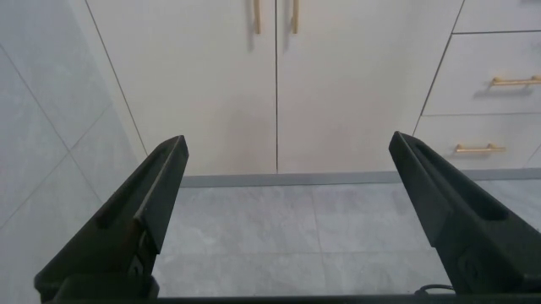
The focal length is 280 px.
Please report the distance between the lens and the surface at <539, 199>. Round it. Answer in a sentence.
That's 97 cm.
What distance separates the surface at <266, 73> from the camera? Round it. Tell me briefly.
Close to 69 cm.
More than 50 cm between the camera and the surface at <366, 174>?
Yes.
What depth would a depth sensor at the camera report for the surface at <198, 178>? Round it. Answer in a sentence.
Its depth is about 101 cm.
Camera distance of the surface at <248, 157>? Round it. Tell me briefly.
88 cm.
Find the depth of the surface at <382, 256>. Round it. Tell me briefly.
81 cm from the camera.
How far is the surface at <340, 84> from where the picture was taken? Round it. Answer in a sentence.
The camera is 72 cm from the surface at <340, 84>.
